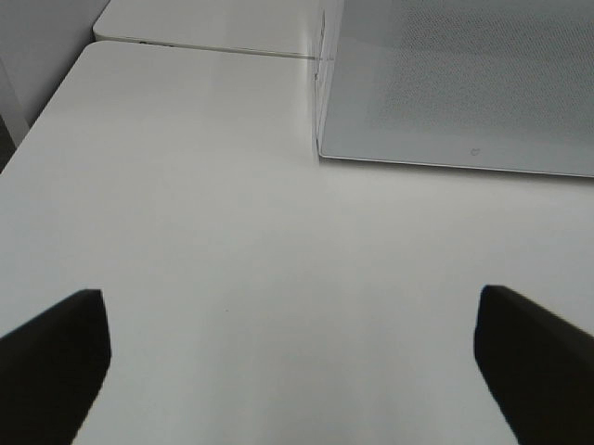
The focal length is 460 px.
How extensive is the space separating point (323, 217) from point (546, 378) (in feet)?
1.21

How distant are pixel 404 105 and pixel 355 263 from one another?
16.0cm

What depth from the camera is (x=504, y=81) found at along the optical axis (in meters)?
0.42

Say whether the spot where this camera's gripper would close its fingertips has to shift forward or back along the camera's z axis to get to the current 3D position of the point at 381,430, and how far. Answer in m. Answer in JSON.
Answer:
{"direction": "forward", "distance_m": 0.209}

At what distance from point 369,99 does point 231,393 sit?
286 millimetres

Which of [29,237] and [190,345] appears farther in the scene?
[29,237]

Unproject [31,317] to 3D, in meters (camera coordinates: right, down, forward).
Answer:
(-0.214, 0.093, 0.374)

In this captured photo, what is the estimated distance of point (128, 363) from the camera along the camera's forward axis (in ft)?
1.16

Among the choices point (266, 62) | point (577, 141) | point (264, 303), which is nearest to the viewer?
point (264, 303)

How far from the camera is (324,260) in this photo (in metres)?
0.43

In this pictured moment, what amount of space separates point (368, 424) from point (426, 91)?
29.1 centimetres

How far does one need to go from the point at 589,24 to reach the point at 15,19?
0.57 m

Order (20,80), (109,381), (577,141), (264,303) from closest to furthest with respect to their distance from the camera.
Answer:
(109,381)
(264,303)
(577,141)
(20,80)

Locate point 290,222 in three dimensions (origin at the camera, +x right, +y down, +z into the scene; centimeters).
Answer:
(-0.4, 2.1, 45.4)

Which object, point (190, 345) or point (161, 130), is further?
point (161, 130)

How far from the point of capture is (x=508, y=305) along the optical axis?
0.348ft

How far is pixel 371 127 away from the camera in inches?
18.31

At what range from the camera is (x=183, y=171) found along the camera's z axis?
1.626ft

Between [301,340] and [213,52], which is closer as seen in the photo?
[301,340]

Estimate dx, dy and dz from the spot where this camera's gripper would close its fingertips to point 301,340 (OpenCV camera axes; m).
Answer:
(0.005, 0.081, 0.251)

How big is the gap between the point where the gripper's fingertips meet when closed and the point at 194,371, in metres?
0.26

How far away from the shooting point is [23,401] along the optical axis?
85 millimetres

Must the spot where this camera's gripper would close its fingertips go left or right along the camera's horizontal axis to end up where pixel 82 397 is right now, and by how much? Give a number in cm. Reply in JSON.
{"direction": "left", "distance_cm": 4.9}

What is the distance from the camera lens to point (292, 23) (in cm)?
72.0

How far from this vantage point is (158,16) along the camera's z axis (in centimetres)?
71.7

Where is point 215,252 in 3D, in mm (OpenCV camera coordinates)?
(-74, 47, 427)

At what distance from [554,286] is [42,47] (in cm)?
62.1
